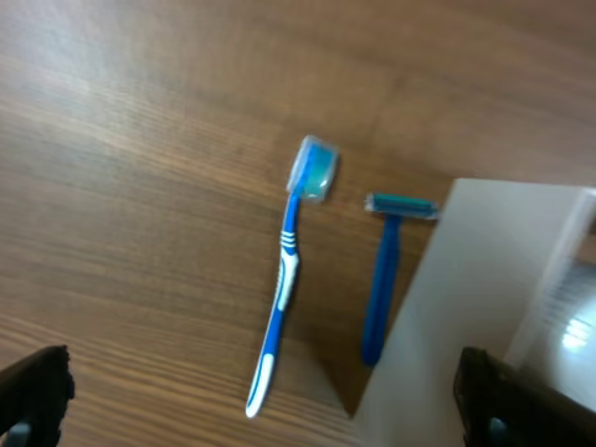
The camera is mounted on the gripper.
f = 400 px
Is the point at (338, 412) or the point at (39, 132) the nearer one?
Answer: the point at (39, 132)
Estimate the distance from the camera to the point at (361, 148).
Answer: about 255 millimeters
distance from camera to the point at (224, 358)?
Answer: about 266 millimeters
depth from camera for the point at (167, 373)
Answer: about 263 millimeters
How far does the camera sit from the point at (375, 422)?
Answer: about 257 millimeters
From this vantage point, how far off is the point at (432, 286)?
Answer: about 243 millimeters
